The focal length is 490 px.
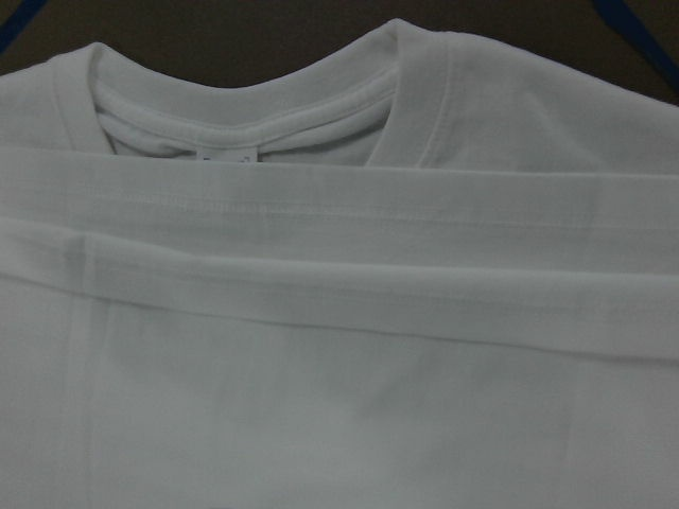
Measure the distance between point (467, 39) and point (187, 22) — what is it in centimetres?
13.0

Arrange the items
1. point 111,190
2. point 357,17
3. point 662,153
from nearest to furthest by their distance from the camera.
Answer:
point 662,153
point 357,17
point 111,190

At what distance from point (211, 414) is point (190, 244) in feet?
0.280

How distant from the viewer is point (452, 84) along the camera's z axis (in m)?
0.208

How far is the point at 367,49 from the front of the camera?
0.704ft

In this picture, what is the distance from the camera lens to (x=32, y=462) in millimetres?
271

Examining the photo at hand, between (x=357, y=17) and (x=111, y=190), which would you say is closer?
(x=357, y=17)

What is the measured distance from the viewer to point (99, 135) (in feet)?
0.795

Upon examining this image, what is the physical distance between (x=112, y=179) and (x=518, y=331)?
0.203 metres

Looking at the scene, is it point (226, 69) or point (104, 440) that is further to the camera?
point (104, 440)

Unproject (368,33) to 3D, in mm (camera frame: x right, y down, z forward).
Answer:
(12, -97, 216)

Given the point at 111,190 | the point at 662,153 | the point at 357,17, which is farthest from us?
the point at 111,190

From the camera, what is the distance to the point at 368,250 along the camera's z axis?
0.224m

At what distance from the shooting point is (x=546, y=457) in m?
0.217

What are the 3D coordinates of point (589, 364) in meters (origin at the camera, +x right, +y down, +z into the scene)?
(0.107, 0.048, 0.210)

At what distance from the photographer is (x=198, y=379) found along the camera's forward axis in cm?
24.6

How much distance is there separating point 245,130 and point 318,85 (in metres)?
0.040

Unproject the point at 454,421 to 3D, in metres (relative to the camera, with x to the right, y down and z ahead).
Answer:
(0.052, 0.077, 0.224)

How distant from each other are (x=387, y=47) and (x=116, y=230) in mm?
157

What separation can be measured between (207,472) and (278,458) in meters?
0.038

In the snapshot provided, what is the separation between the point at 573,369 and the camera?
21.2cm

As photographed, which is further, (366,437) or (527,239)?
(366,437)

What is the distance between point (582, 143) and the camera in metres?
0.203
